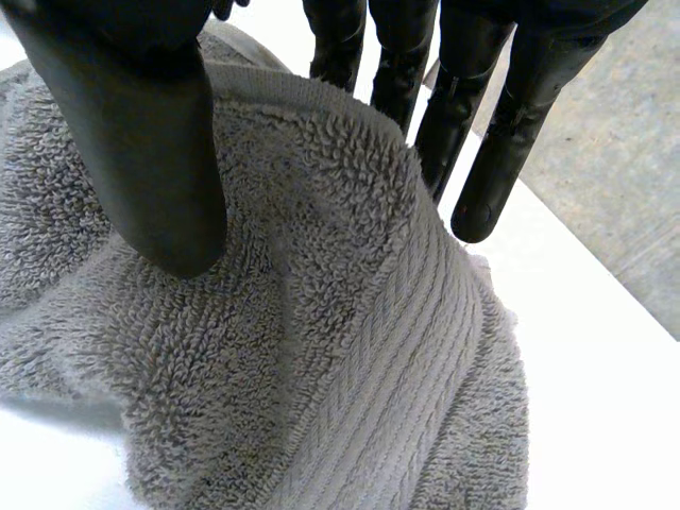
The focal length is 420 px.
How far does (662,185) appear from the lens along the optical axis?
585 millimetres

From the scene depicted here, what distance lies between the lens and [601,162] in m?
0.65

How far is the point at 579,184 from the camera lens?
0.67 meters

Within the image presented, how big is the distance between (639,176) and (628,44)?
0.21m

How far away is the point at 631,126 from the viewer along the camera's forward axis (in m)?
0.62

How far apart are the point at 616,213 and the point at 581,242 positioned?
0.07 m

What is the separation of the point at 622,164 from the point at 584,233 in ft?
0.38

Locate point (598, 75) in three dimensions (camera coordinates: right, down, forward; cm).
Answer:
(41.7, -27.9, 65.8)

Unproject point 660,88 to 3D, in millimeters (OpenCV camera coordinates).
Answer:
(464, -233, 593)

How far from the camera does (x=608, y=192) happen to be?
63.9cm

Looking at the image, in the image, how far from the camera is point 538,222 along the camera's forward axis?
0.64 meters

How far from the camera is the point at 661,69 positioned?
1.950 ft

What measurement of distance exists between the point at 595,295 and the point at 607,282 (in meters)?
0.07

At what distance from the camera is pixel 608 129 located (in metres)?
0.64

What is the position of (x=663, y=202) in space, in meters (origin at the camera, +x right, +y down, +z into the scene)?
(0.460, -0.069, 0.582)

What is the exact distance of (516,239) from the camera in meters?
0.57

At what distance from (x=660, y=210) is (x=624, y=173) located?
0.247 feet

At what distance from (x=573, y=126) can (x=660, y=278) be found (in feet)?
0.90
